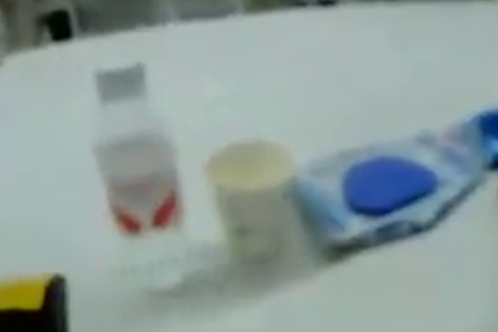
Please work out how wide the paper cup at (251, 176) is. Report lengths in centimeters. 5.8
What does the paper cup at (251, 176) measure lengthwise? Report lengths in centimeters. 10.3
